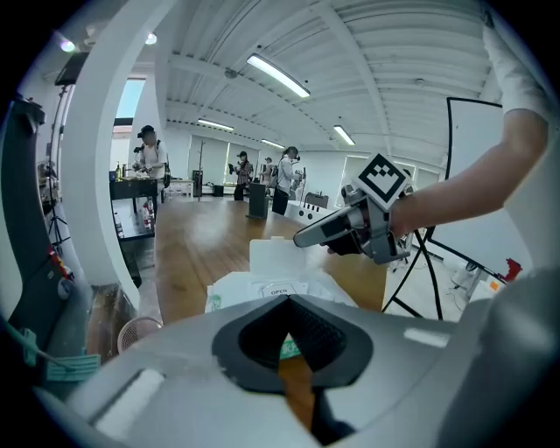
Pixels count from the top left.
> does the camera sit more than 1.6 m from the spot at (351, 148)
yes
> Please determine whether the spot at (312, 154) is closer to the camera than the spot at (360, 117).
no
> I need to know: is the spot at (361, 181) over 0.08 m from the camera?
yes
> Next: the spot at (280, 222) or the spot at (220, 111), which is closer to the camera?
the spot at (280, 222)
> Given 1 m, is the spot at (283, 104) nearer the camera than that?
no
